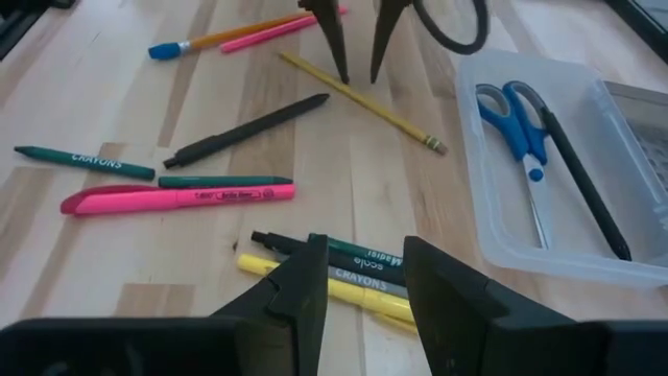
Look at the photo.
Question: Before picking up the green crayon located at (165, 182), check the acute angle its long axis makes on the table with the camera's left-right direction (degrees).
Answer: 8

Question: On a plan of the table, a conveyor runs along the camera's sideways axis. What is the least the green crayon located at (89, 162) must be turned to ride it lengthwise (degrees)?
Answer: 7

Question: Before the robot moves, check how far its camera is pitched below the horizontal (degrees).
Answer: 54

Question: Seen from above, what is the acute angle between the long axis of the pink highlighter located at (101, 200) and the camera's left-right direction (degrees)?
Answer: 10

